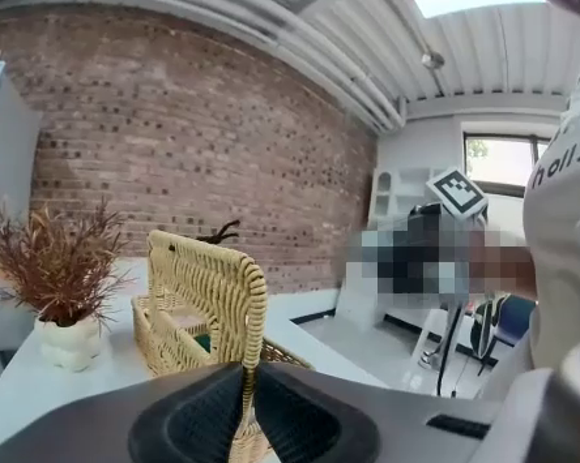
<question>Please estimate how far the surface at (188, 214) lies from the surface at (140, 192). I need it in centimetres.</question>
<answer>approx. 34.0 cm</answer>
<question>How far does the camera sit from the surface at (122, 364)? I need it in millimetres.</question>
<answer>approx. 194 mm</answer>
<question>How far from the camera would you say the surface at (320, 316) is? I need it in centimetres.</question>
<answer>approx. 231.9 cm</answer>
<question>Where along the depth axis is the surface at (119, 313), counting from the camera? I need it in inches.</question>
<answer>approx. 12.7 in</answer>
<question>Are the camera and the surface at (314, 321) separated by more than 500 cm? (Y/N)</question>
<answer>N</answer>
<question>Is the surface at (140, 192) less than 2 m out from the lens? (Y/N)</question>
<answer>Y</answer>
